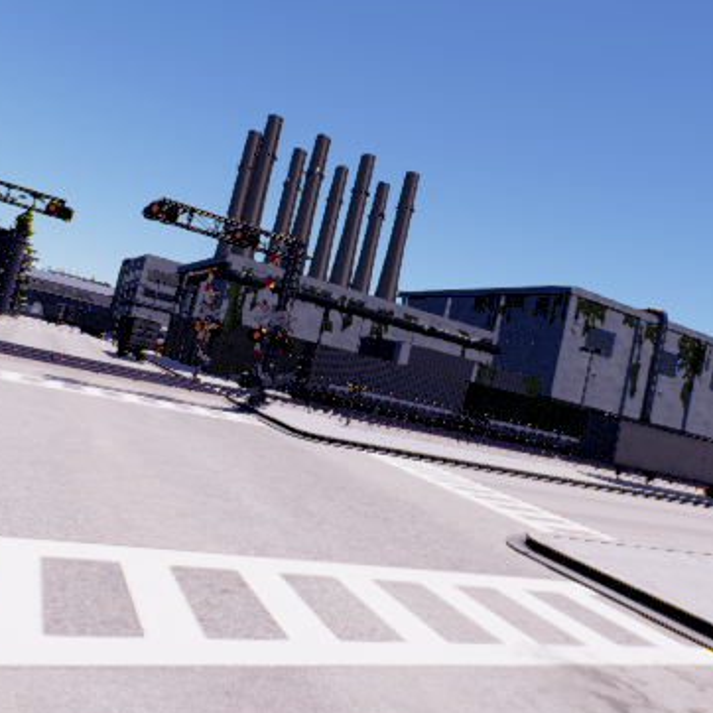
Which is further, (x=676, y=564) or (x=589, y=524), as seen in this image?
(x=589, y=524)

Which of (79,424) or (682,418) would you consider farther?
(682,418)

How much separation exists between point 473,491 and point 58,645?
54.4ft

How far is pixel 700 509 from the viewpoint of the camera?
34.5 meters

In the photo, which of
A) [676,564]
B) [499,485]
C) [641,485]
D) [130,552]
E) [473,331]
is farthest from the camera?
[473,331]

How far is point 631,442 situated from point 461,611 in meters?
32.3

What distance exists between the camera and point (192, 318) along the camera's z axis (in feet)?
210

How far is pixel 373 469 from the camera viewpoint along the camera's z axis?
2004cm

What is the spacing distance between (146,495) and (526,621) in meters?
6.18

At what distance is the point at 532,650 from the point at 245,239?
2813 cm

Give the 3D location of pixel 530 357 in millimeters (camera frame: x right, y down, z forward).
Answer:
(17616, 64, 64146)

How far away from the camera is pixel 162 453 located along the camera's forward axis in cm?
1445

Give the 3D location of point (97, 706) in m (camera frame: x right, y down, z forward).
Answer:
(-1.82, 2.45, 4.52)

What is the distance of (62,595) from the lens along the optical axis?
240 inches

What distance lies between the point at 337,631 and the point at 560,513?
48.8 ft

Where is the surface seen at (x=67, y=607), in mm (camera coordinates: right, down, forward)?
(-2665, 2312, 5886)

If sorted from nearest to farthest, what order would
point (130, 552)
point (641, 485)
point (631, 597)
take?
point (130, 552)
point (631, 597)
point (641, 485)

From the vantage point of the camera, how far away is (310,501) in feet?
42.9

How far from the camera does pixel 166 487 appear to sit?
11.4 metres

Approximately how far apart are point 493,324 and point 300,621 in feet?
212

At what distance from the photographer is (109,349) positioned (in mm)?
64204

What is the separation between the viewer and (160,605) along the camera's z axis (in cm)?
640

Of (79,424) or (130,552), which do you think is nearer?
(130,552)
